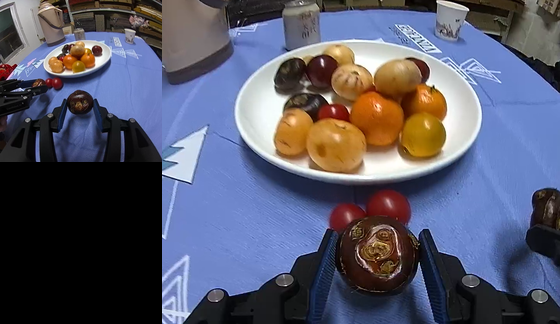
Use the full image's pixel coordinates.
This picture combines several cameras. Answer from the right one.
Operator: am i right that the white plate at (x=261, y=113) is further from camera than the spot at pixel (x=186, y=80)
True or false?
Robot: False
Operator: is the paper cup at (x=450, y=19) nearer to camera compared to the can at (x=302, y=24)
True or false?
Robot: False
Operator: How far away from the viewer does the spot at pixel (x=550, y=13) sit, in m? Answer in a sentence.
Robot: The spot at pixel (x=550, y=13) is at a depth of 0.945 metres.
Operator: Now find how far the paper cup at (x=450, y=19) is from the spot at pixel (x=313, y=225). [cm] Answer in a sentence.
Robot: The distance separating the spot at pixel (x=313, y=225) and the paper cup at (x=450, y=19) is roughly 48.2 centimetres.
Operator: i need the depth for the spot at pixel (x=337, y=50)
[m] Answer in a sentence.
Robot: The distance between the lens and the spot at pixel (x=337, y=50) is 0.280 metres.
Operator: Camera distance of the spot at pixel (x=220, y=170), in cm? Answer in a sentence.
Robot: Measured from the camera, the spot at pixel (x=220, y=170) is 20.5 centimetres away.
